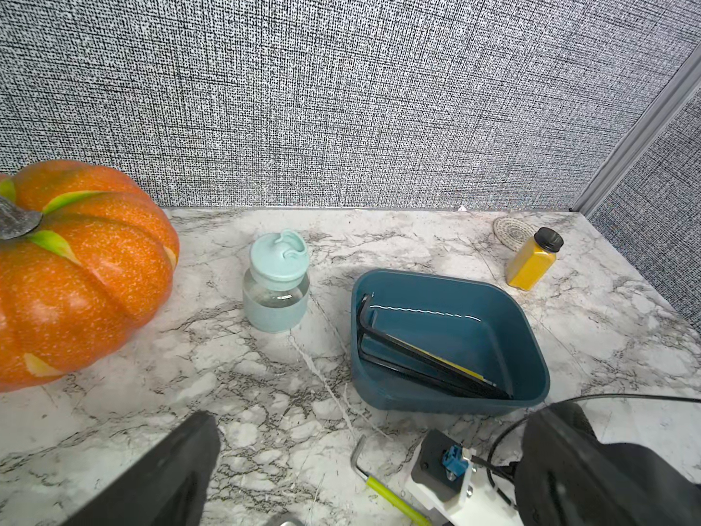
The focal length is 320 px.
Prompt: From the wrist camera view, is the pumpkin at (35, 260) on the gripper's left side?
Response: Yes.

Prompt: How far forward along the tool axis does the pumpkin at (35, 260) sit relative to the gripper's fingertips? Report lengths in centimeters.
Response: 16.3

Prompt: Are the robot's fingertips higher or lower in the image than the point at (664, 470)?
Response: Higher.

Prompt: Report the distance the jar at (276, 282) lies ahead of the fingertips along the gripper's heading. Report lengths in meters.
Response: 0.229

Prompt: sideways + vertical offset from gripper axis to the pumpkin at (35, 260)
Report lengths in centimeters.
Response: left 26.4; down 4.1

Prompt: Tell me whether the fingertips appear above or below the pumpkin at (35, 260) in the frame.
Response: Below.

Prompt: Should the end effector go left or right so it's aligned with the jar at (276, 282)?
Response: left

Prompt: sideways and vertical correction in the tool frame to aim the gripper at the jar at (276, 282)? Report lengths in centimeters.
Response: left 9.3; down 10.5

